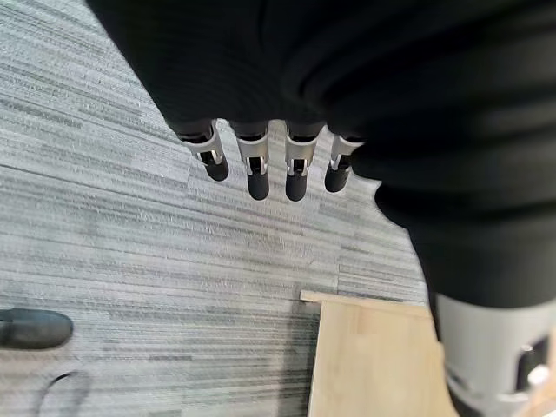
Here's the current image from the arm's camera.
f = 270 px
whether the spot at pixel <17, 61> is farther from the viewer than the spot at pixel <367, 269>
no
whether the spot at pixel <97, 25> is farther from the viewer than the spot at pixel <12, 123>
yes
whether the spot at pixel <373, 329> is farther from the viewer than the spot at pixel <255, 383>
no
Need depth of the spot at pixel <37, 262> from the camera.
44.2 centimetres
